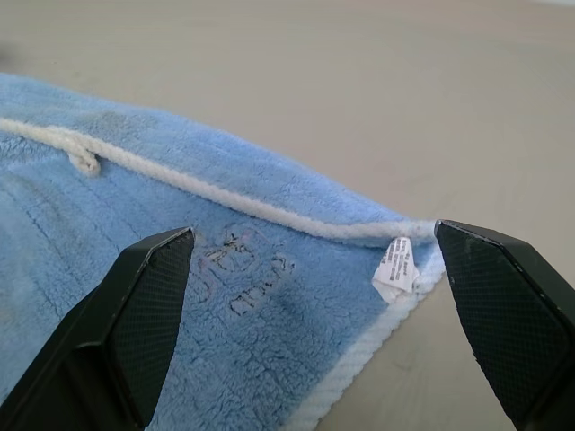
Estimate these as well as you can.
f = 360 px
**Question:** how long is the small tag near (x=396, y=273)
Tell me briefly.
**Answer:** 25 mm end to end.

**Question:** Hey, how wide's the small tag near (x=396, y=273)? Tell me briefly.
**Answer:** 17 mm or so.

